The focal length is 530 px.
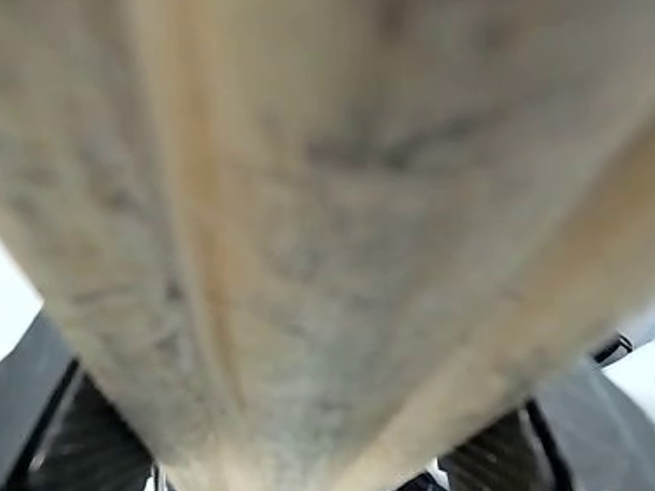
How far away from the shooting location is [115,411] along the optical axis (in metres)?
0.065

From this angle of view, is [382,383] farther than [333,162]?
Yes

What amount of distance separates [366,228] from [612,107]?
17 mm

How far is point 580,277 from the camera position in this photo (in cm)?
4.5

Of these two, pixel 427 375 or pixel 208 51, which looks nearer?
pixel 208 51

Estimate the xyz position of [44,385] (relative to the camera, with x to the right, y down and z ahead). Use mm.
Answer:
(-32, 16, 59)

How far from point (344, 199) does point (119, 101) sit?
15 mm

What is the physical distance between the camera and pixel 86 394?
6.0 centimetres

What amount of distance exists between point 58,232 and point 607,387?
0.062 m

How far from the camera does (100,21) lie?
29 mm

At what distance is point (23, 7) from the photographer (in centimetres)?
2.8

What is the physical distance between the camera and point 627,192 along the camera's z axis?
3.8 centimetres

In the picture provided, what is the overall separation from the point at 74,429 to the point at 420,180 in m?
0.049

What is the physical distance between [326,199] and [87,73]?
17 millimetres

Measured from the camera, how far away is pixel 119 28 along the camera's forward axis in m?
0.029

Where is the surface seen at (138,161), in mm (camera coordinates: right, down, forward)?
(-13, -6, 35)

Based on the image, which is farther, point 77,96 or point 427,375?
point 427,375

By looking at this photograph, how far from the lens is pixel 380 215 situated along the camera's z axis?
37 mm

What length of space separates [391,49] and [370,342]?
0.092 ft

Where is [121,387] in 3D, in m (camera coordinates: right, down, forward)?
(-0.024, 0.016, 0.061)

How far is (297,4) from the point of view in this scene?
28 millimetres
